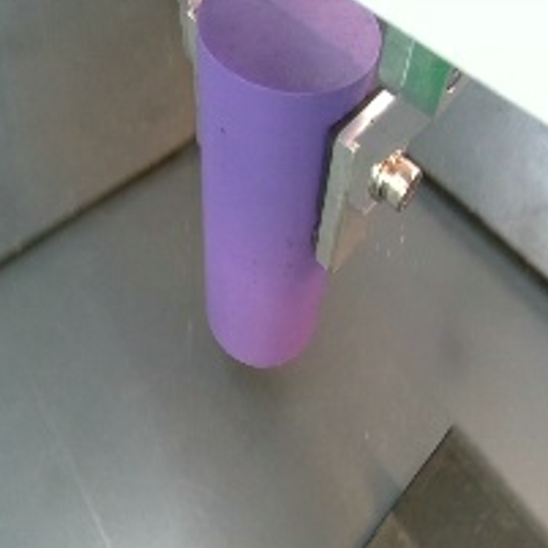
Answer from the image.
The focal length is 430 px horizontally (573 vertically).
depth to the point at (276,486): 199 mm
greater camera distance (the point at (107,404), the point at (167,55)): The point at (167,55)
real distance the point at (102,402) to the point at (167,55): 169 mm
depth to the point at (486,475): 174 mm
